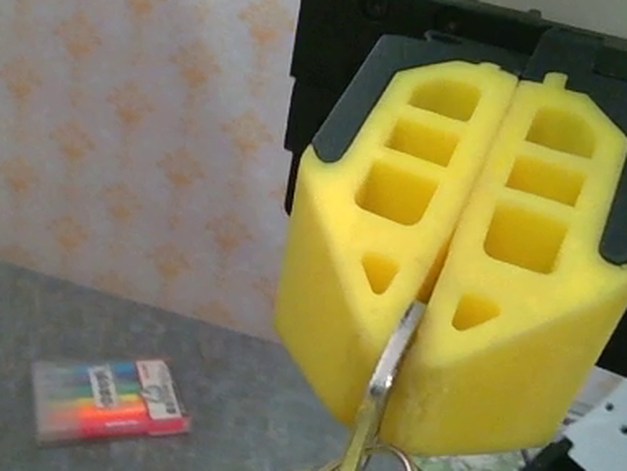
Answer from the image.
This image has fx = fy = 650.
d(pixel column 46, row 427, the thin silvery key near column 386, row 393):
53.8 centimetres
measured depth of the thin silvery key near column 386, row 393:
7.6 centimetres
lens-to-pixel column 419, row 278 distance:
8.5 centimetres
